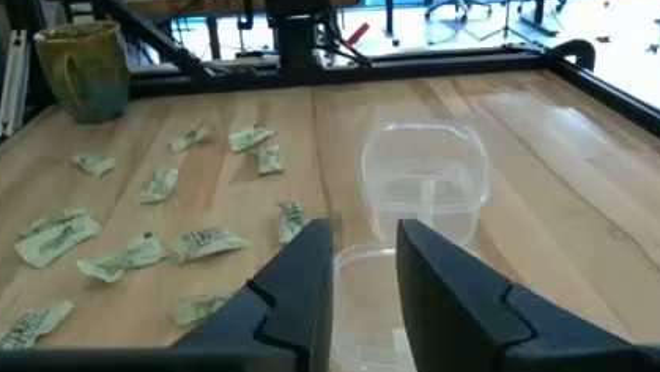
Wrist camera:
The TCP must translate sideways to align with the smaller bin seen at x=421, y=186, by 2.9 inches right.
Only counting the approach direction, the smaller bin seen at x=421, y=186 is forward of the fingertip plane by 12.6 inches.
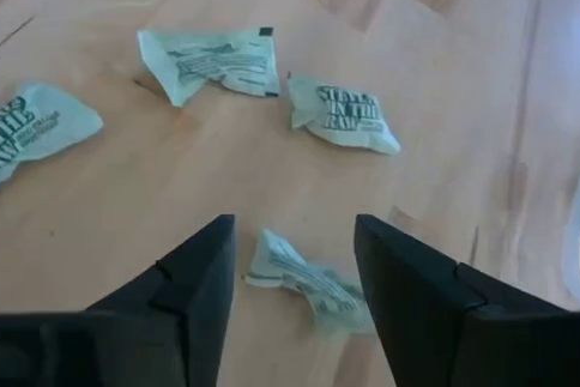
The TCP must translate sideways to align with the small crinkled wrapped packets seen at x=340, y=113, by 0.8 inches right.
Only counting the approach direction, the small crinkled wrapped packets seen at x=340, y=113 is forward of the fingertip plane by 2.5 inches.
